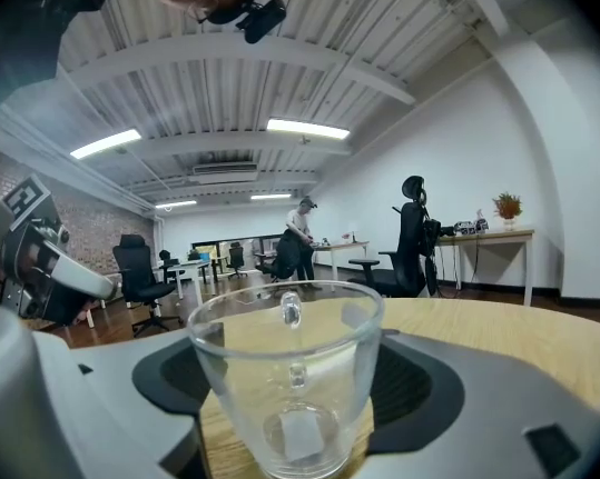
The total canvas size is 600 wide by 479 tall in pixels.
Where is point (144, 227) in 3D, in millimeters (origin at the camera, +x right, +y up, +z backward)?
(-4730, 396, -3953)

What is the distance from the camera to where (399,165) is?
7.551ft

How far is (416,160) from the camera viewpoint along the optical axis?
2.006m

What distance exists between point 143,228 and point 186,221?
137.7 centimetres

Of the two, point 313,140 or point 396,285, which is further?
point 313,140

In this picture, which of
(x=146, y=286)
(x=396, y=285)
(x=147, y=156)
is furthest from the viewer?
(x=147, y=156)

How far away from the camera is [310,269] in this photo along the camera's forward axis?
2744mm

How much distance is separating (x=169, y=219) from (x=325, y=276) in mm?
5011

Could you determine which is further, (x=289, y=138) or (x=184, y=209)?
(x=184, y=209)

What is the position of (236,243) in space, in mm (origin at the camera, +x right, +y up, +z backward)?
(-2090, -142, -5303)

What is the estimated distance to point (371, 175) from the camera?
2.895 m

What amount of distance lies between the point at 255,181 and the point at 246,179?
543 mm

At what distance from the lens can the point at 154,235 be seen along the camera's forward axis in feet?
14.498

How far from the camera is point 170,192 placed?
3925mm

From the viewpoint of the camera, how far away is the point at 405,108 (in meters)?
1.845

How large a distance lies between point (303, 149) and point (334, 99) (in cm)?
104.2

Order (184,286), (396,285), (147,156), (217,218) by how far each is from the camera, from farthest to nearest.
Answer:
(217,218) > (184,286) > (147,156) > (396,285)

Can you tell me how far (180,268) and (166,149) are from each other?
198.4cm

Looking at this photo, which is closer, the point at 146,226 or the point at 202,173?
the point at 202,173

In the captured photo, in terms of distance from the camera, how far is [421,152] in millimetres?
1905

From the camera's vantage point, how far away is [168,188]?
3.221 meters

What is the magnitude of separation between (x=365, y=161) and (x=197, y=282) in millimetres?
3534

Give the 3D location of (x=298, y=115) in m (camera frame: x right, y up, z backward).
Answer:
(-0.001, 2.008, -2.353)
